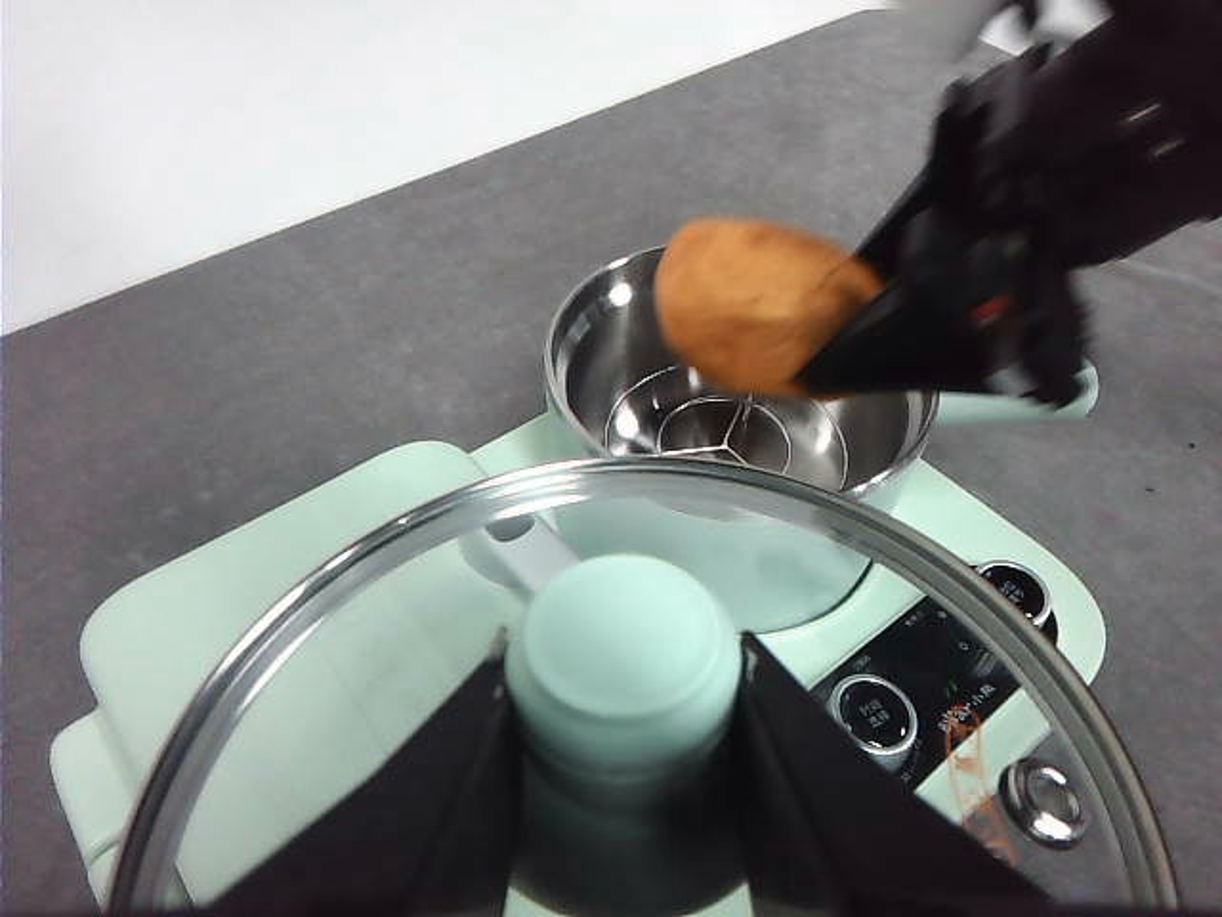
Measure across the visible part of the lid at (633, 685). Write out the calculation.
True size ≈ 14.7 cm
Opposite edges: (205, 685), (1083, 685)
Size in pixels = 1083 - 205 = 878 px
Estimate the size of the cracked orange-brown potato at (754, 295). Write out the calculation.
True size ≈ 6.5 cm
Opposite edges: (701, 372), (800, 229)
Size in pixels = sqrt((800 - 701)^2 + (372 - 229)^2) = 174 px
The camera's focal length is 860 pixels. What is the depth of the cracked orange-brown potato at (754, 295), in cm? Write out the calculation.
Depth = focal length * true size / size in pixels = 860 * 6.5 / 174 = 32.1 cm
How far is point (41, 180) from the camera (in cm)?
52.4
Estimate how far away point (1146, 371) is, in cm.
55.6
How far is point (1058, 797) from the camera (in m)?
0.320
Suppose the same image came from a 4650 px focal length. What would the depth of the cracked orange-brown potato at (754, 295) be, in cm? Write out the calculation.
Depth = focal length * true size / size in pixels = 4650 * 6.5 / 174 = 173.7 cm
